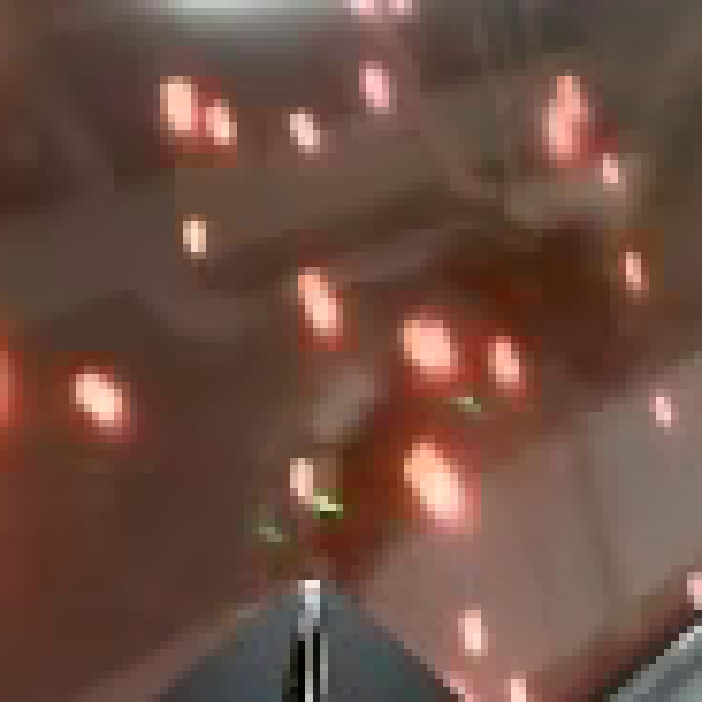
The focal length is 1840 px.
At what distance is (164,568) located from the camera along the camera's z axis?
562 mm

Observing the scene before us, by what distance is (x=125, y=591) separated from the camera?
55.0 cm

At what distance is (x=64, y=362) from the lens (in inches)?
21.37

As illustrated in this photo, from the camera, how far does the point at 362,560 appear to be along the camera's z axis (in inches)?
24.82

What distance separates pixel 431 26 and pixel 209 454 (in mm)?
202

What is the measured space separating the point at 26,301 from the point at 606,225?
307 mm

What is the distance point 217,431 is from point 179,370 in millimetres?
24

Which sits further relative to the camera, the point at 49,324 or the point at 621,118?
the point at 621,118

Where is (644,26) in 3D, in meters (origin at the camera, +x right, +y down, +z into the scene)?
(0.127, -0.141, 0.801)

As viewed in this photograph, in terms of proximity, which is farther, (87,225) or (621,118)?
(621,118)

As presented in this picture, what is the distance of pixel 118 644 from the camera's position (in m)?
0.546

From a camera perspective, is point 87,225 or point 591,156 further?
point 591,156

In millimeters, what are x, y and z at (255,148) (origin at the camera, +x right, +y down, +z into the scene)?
(-32, -67, 612)

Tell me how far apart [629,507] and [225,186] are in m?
0.251

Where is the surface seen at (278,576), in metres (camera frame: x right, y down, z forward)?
(-0.024, 0.074, 0.598)

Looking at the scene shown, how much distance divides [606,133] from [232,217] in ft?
0.749

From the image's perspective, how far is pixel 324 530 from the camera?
61.7 centimetres

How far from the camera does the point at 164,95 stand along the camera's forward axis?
1.914ft

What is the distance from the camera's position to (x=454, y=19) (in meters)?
0.699

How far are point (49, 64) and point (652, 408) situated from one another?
333 mm

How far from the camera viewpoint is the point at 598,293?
755 millimetres
